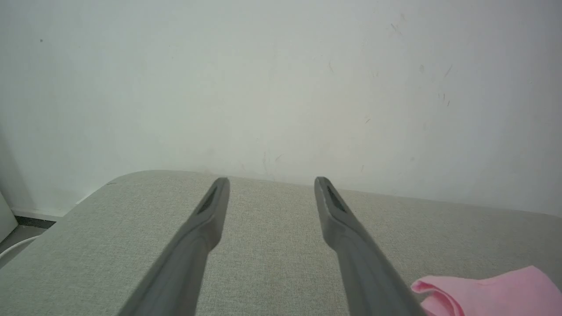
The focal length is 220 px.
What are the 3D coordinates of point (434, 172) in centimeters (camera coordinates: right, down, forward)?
(43.0, 5.5, 58.9)

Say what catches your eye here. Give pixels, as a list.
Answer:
- garment (487, 291)

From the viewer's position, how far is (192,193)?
37.1 centimetres

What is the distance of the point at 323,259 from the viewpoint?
0.261m

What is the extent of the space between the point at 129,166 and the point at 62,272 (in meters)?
0.427

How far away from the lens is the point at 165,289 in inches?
2.17

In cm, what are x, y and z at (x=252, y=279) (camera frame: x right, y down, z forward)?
(-2.8, 13.4, 22.9)

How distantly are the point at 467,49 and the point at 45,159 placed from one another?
1.113 m

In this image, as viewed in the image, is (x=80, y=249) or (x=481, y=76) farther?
(x=481, y=76)

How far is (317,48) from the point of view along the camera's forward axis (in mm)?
462

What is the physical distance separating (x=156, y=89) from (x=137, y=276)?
1.375ft

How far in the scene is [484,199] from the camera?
2.062ft

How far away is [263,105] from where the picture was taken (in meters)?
0.517

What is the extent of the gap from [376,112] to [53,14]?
754 millimetres

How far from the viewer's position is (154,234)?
0.275 m

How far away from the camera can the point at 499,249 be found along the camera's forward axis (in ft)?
1.042

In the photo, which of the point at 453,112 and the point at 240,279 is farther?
the point at 453,112

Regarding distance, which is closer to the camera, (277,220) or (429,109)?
(277,220)
